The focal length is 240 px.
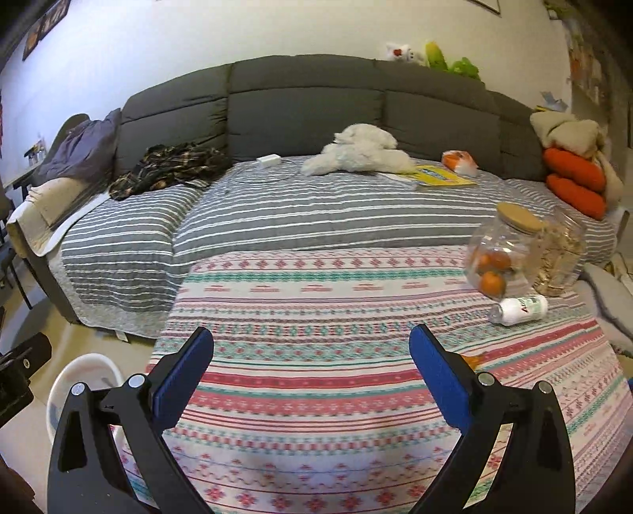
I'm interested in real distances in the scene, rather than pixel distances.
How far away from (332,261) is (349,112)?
2.139 ft

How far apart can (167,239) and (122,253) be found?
0.122m

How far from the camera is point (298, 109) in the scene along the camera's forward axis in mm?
735

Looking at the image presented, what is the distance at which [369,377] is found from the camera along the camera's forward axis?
0.225 meters

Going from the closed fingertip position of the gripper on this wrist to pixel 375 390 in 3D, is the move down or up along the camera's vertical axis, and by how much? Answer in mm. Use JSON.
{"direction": "down", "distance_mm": 91}

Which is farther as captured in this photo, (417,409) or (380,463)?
(417,409)

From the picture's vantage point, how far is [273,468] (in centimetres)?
14.9

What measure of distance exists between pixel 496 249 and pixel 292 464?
0.358 m

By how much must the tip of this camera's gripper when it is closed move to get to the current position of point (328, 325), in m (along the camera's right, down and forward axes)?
(0.020, 0.039, 0.153)

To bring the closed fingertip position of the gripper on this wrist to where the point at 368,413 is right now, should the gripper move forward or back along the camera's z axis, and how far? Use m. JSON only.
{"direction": "forward", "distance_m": 0.063}

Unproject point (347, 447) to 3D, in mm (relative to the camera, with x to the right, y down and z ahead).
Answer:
(32, 162, 165)

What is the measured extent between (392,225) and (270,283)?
0.227m

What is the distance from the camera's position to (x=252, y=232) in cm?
40.8

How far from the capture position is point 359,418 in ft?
0.621

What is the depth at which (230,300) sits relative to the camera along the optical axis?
315 millimetres

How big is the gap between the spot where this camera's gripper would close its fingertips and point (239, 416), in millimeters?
144

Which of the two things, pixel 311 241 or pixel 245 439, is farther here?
pixel 311 241

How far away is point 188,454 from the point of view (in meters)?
0.149

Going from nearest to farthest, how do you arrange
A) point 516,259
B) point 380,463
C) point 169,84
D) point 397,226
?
point 380,463
point 516,259
point 397,226
point 169,84

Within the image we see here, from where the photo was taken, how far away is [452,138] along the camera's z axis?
2.454ft

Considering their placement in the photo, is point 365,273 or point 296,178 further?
point 296,178

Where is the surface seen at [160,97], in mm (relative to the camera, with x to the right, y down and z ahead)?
(-641, -696, 708)

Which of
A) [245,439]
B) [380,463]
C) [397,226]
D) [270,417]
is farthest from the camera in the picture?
[397,226]

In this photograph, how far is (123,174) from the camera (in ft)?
2.116

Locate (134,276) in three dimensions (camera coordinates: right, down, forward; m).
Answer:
(-0.380, 0.032, 0.425)

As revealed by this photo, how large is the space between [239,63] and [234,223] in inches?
32.89

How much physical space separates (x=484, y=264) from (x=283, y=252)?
318 millimetres
